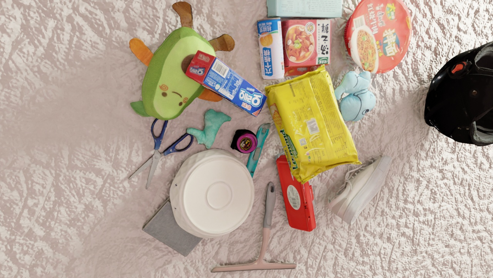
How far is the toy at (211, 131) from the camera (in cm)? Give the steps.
Edge pixels: (222, 112), (198, 143)
Actual span ≈ 8.9 cm
Span in the image = √((222 − 198)² + (143 − 112)²) = 39 px
Focal length ≈ 350 px
Depth = focal length × actual span / span in the image = 350 × 8.9 / 39 = 79.9 cm
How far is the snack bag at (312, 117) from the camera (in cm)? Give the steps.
Edge pixels: (294, 78), (327, 170)
Actual span ≈ 22.3 cm
Span in the image = √((327 − 294)² + (170 − 78)²) = 98 px
Depth = focal length × actual span / span in the image = 350 × 22.3 / 98 = 79.6 cm
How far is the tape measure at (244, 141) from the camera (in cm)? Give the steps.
Edge pixels: (231, 142), (257, 142)
Actual span ≈ 6.1 cm
Span in the image = 257 − 231 = 26 px
Depth = focal length × actual span / span in the image = 350 × 6.1 / 26 = 82.1 cm
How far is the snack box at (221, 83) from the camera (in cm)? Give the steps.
Edge pixels: (190, 60), (263, 105)
Actual span ≈ 17.7 cm
Span in the image = √((263 − 190)² + (105 − 60)²) = 86 px
Depth = focal length × actual span / span in the image = 350 × 17.7 / 86 = 72.0 cm
